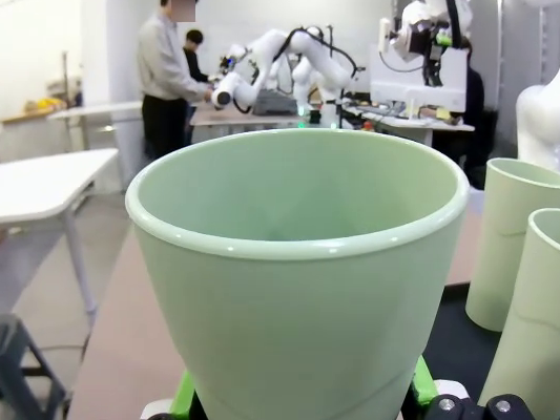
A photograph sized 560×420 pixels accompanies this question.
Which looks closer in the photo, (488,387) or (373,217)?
(373,217)

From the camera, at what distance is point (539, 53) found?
2.596 metres

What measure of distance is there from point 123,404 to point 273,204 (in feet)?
0.755

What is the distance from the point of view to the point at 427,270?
0.066 m

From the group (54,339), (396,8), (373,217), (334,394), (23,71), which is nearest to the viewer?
(334,394)

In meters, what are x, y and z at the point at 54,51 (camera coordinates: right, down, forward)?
(-2.736, -1.951, 3.816)

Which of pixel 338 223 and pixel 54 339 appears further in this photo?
pixel 54 339

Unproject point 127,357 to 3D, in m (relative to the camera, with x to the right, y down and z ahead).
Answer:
(-0.137, 0.131, 0.307)

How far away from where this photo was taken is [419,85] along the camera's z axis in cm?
204.4

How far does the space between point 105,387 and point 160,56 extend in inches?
78.40

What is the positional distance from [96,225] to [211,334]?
304.9cm

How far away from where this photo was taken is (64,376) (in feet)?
4.163

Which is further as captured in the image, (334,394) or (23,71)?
(23,71)

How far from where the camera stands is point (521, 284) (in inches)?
7.37

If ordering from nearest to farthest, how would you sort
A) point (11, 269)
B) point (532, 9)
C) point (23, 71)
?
point (11, 269), point (532, 9), point (23, 71)

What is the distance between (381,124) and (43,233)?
2546mm

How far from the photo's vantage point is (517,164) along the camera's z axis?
33.1 centimetres

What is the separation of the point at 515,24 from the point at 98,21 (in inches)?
148.84

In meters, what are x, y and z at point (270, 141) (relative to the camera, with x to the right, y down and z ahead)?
(-0.003, -0.023, 0.126)

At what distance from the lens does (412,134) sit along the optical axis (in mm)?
2235

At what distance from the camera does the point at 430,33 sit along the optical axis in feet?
2.167

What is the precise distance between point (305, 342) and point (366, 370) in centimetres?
1.8

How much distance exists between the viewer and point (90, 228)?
8.888ft
